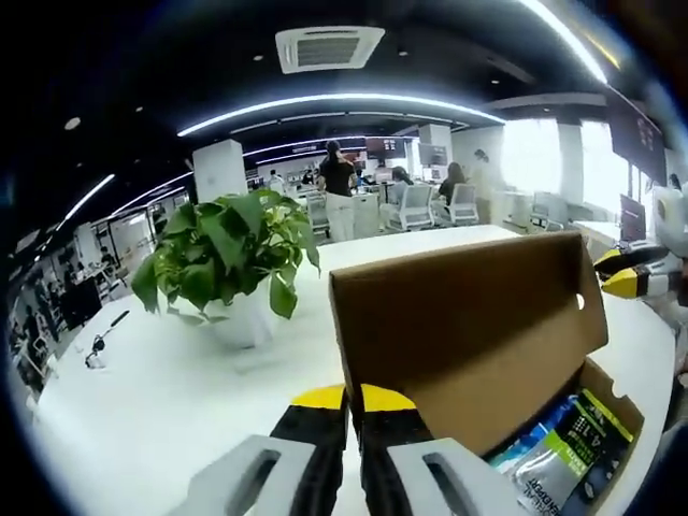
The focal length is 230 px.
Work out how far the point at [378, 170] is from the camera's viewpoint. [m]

3.0

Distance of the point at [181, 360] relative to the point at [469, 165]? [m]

6.3

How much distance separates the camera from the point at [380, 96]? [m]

2.9

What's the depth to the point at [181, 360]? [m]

0.4

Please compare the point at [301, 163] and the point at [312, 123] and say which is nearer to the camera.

point at [312, 123]

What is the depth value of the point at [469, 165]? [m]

4.7

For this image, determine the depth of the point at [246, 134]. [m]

4.2

